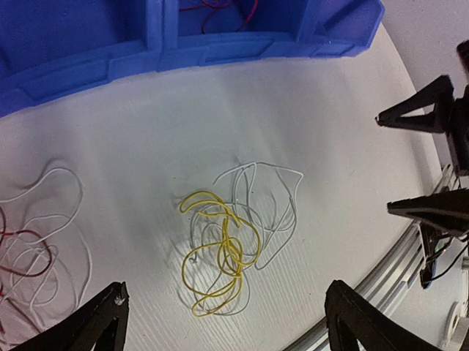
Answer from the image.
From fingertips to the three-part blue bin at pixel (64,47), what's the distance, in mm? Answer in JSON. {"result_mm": 254}
